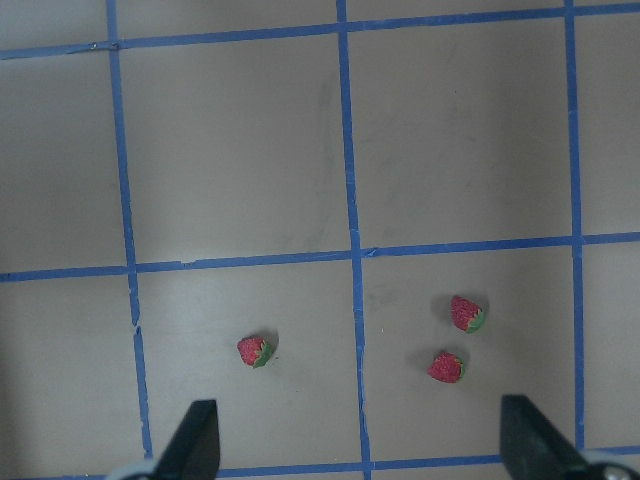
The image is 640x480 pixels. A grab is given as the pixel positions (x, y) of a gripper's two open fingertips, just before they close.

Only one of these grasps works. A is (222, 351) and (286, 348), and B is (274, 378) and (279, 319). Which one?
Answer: A

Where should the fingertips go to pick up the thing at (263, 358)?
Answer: [[229, 337], [278, 361]]

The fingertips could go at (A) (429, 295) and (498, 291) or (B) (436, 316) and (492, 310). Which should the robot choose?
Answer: B

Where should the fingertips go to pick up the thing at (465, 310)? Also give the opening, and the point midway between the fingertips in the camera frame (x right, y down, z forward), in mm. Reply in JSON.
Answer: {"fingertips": [[448, 332], [479, 294]], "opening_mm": 52, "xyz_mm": [152, 77, 495]}

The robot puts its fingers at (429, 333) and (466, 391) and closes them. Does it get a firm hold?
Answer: Yes

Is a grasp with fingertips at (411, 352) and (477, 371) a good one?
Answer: Yes

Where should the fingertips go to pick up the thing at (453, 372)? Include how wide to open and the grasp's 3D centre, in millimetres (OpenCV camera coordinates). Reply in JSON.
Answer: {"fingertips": [[422, 379], [464, 349]], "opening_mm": 56, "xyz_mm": [131, 132, 500]}

